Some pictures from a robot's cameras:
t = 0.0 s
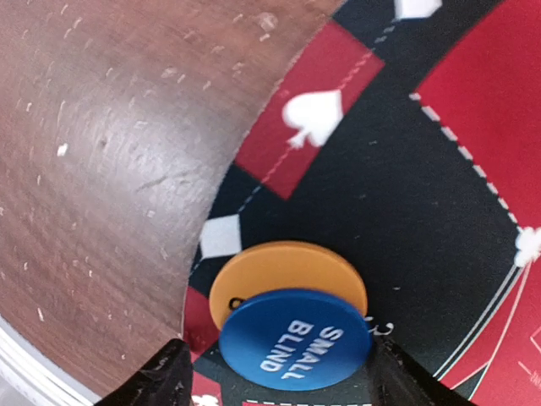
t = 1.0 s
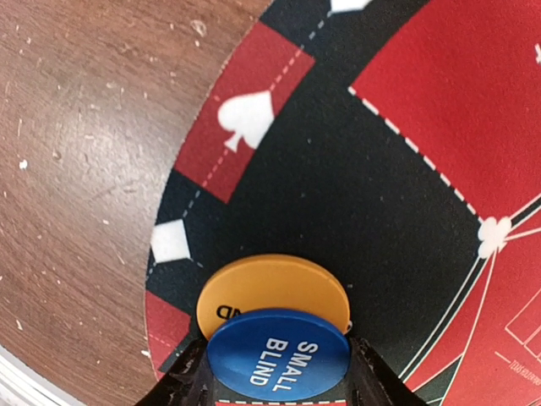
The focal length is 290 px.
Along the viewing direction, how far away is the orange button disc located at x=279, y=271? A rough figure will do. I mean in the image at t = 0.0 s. The depth is 8 centimetres.
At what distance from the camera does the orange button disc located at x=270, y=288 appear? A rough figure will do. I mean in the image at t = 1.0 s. Around 8 centimetres.
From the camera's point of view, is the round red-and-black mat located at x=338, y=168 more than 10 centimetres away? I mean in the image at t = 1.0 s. no
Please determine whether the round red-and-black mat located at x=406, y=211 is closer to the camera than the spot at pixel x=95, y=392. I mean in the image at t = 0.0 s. yes
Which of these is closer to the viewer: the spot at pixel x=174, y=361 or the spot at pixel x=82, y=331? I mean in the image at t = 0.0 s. Going with the spot at pixel x=174, y=361.
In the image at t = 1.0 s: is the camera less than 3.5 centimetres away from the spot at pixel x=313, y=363 no
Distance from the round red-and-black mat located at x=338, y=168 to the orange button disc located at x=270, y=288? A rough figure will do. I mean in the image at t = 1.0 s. My estimate is 4 centimetres.
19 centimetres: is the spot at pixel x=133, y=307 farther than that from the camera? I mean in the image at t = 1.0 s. no
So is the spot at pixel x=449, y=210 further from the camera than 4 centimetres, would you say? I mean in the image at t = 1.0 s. yes
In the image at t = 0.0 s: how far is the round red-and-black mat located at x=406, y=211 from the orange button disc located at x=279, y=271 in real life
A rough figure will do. Roughly 4 centimetres in a straight line.
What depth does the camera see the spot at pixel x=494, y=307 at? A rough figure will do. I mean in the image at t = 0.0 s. The spot at pixel x=494, y=307 sits about 8 centimetres away.
